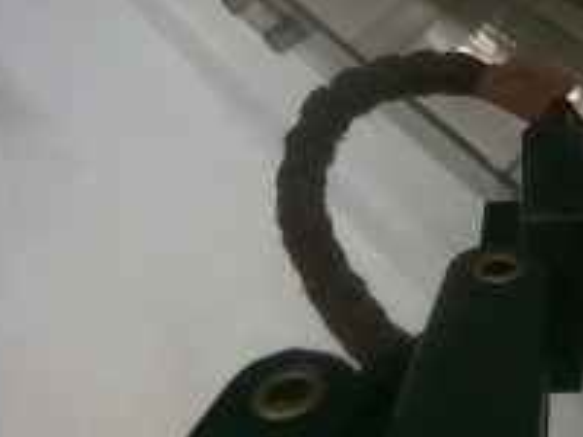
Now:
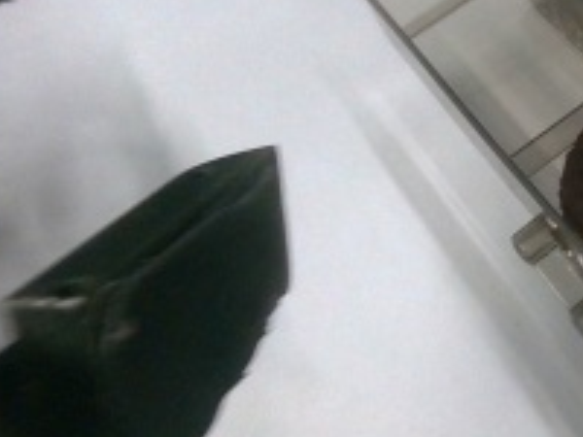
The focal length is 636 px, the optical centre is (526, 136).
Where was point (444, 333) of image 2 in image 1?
[191, 119]
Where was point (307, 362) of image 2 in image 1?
[66, 155]
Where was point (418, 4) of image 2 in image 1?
out of view
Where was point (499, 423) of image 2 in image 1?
[237, 172]
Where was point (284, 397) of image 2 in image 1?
[43, 181]
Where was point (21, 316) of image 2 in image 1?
out of view
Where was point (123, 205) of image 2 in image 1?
out of view
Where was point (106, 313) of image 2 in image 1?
on the gripper
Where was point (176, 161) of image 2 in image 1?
out of view
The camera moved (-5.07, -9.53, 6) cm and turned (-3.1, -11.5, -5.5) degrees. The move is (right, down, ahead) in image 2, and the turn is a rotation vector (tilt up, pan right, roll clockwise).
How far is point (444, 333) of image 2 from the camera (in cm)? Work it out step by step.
Match in image 1: (191, 119)
Lens distortion: small
Without the rotation = (191, 119) rotated by (3.1, 11.5, 5.5) degrees = (344, 63)
Parallax in y = 63 - 333 = -270 px
Pixels from centre = 63 - 136 = -73 px
Depth = (focal length · move down - pixels from centre · move ahead) / parallax = (636 · (-9.53) - (-73) · 6) / (-270) = (-6061.08 - (-438)) / (-270) = -5623.08 / (-270) = 20.8 cm
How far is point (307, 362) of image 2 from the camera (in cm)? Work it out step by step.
Match in image 1: (66, 155)
Lens distortion: too large to triangulate
Estimated depth ≈ 20.7 cm
